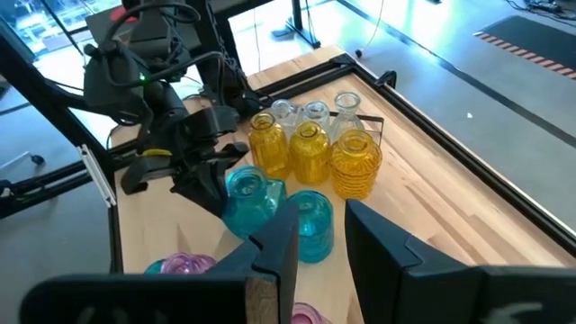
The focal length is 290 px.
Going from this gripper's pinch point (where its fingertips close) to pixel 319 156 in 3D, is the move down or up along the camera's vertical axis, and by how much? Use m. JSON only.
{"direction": "up", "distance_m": 0.028}

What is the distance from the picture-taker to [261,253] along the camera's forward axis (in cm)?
6.6

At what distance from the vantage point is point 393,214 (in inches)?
22.78

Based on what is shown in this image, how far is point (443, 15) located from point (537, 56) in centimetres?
90.3

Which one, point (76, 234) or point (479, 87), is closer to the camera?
point (76, 234)

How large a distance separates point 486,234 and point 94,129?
87.1 centimetres

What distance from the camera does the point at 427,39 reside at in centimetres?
249.6

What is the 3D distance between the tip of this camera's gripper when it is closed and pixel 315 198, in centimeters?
23.7

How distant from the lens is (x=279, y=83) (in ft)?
2.924

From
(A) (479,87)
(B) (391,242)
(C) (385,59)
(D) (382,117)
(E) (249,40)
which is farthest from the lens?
(E) (249,40)

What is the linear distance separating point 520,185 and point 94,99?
185.3 centimetres

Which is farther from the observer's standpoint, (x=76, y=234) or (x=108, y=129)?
(x=76, y=234)

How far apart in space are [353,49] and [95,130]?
2.275 m

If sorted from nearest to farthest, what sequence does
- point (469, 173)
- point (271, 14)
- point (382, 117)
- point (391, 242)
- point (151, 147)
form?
1. point (391, 242)
2. point (151, 147)
3. point (469, 173)
4. point (382, 117)
5. point (271, 14)

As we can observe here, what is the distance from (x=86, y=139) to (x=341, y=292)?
64.8 centimetres

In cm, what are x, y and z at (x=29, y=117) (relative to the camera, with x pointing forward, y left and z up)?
(247.4, 226.2, 38.7)

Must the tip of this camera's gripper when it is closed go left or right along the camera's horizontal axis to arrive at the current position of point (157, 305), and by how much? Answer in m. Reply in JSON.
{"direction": "left", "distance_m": 0.027}

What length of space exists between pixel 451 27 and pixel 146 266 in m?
2.964

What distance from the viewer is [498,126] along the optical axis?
1.788 m

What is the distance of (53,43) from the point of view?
304.8 cm

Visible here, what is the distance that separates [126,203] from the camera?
67.9 cm

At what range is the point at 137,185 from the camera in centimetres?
31.7

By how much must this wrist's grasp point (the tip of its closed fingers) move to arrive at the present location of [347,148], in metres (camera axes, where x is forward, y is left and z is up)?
(0.274, -0.060, 0.038)

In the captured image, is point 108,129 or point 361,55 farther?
point 361,55

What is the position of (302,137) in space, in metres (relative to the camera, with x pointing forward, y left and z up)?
(0.413, -0.013, 0.036)

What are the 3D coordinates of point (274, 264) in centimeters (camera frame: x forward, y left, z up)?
(6.1, 0.4, -2.1)

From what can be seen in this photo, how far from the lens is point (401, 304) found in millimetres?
60
